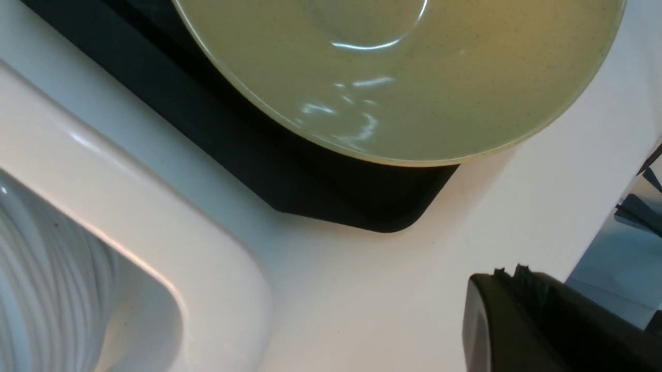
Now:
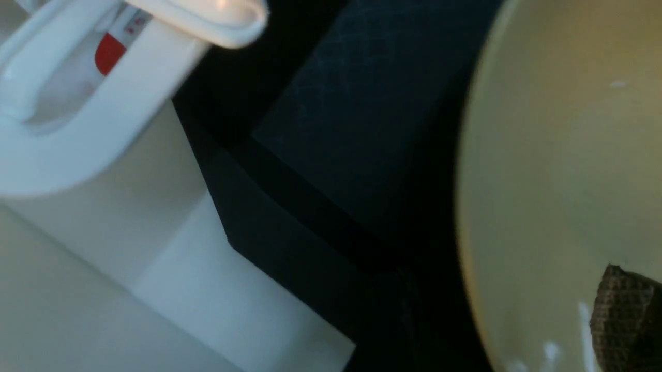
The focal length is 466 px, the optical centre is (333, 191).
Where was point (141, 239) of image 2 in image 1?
out of view
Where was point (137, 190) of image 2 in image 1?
out of view
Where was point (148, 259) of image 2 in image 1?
out of view
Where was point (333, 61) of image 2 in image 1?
out of view
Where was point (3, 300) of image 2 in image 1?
out of view
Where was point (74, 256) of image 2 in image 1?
out of view
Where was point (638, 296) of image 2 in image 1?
on the gripper
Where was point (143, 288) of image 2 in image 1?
out of view
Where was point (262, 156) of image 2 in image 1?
out of view
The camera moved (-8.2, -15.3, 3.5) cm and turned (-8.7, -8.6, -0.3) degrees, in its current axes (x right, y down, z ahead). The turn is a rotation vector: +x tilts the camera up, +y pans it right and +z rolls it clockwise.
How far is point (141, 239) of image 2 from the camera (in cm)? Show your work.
In image 1: out of view, so can't triangulate
Estimated depth ~ 21.5 cm
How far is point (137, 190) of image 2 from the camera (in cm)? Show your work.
In image 1: out of view, so can't triangulate
Estimated depth ~ 21.4 cm
